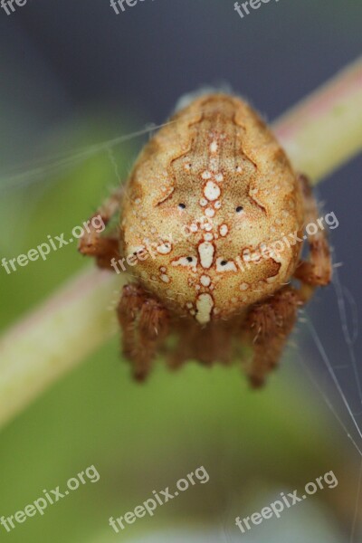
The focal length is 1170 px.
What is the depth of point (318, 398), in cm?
7.8
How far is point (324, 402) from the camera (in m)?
0.08
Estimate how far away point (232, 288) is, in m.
0.06
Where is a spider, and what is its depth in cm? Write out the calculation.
Location: (212, 242)
Edge pixels: (204, 362), (220, 93)
Size in the image = sqrt((220 - 204)^2 + (362 - 93)^2) = 269 px
True size: about 1.3 cm
Depth = focal length * true size / size in the image = 1170 * 1.3 / 269 = 5.7 cm
